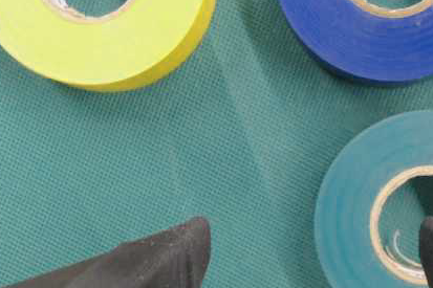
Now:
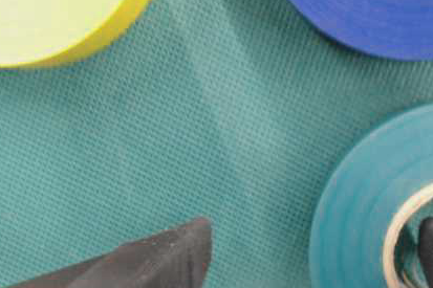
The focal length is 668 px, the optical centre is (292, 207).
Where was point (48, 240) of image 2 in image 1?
[113, 222]
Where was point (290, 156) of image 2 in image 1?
[300, 158]
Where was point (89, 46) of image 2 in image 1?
[154, 73]
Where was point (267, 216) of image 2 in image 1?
[282, 204]
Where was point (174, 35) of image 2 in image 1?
[215, 68]
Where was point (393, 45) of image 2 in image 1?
[375, 70]
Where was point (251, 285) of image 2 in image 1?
[269, 258]
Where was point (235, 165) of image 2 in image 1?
[258, 165]
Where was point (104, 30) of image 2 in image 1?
[167, 61]
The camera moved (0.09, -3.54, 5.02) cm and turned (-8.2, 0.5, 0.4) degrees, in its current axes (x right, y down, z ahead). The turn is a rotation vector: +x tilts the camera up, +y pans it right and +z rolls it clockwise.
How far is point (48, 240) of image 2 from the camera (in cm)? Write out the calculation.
Same point in image 1: (113, 222)
Lens distortion: small
Corrected for the turn = (113, 222) rotated by (8.2, -0.5, -0.4) degrees = (105, 127)
Disparity in y = 127 - 240 = -113 px
Pixels from centre = 127 - 207 = -80 px
Depth = (focal length · move down - pixels from centre · move ahead) / disparity = (668 · (-3.54) - (-80) · 5.02) / (-113) = (-2364.72 - (-401.6)) / (-113) = -1963.12 / (-113) = 17.4 cm
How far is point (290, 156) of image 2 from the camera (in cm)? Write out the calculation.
Same point in image 1: (300, 158)
Lens distortion: small
Corrected for the turn = (300, 158) rotated by (8.2, -0.5, -0.4) degrees = (294, 60)
Disparity in y = 60 - 156 = -96 px
Pixels from centre = 60 - 207 = -147 px
Depth = (focal length · move down - pixels from centre · move ahead) / disparity = (668 · (-3.54) - (-147) · 5.02) / (-96) = (-2364.72 - (-737.94)) / (-96) = -1626.78 / (-96) = 16.9 cm
